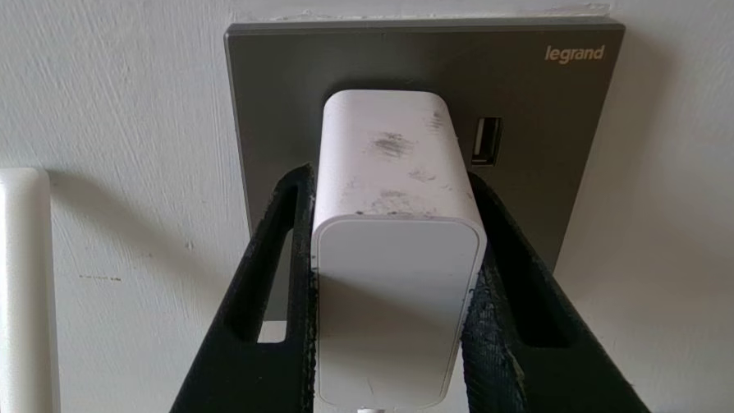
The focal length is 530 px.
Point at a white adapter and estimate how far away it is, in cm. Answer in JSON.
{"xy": [397, 229], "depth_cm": 9.1}
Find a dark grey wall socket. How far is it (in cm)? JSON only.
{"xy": [518, 71], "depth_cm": 11.9}
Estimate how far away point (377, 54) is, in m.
0.12
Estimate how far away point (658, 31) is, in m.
0.12
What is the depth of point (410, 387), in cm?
11.5
